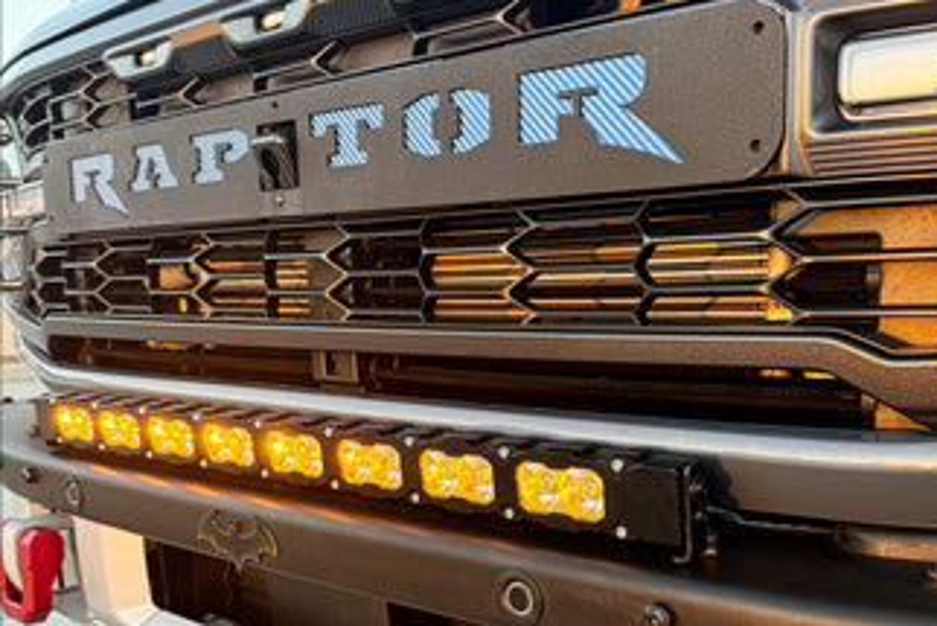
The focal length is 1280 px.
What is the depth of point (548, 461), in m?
0.95
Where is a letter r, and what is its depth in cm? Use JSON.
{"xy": [592, 103], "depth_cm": 93.6}
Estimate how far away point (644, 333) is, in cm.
96.0
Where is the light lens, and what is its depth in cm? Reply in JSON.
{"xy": [563, 490], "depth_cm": 95.8}
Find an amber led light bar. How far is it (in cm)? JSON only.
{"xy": [394, 467], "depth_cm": 106.0}
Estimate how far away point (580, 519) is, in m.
0.95
